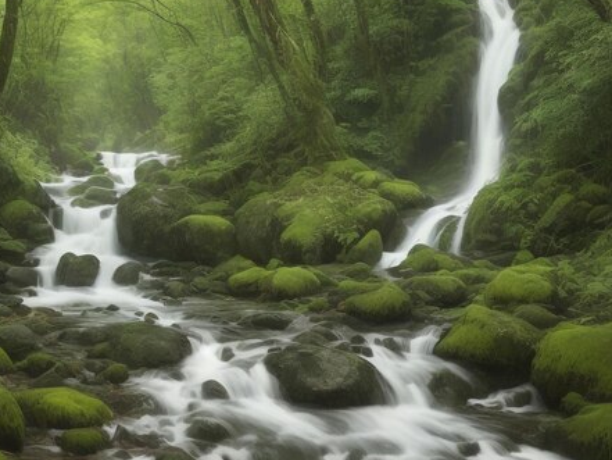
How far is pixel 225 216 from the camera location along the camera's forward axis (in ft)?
50.2

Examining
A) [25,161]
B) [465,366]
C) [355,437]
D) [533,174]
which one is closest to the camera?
[355,437]

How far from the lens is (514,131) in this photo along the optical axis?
14859mm

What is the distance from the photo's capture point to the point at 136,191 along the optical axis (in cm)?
1591

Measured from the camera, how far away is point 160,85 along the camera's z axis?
21.6 m

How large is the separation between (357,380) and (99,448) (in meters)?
2.89

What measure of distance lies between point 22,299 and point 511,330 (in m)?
7.70

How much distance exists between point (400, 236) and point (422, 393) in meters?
6.29

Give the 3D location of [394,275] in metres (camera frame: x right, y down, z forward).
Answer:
(1.55, 0.80, 11.88)

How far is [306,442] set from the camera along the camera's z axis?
254 inches

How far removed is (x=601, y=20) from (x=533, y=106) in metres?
4.14

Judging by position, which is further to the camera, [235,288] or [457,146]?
[457,146]

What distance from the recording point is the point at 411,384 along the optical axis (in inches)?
307

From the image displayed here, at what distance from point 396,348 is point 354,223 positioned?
495 cm

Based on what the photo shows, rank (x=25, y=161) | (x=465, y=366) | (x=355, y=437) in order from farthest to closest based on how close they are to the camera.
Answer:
(x=25, y=161), (x=465, y=366), (x=355, y=437)

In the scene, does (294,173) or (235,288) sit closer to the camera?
(235,288)

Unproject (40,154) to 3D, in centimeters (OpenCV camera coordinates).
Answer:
(-901, -255, 2225)

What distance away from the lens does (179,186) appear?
16.2 meters

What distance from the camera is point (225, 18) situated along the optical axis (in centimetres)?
2232

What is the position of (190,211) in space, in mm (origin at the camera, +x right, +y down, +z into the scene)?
(-2635, -412, 15162)

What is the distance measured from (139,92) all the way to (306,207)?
24380mm

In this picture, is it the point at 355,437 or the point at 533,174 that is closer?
the point at 355,437

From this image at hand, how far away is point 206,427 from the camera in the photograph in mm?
6319
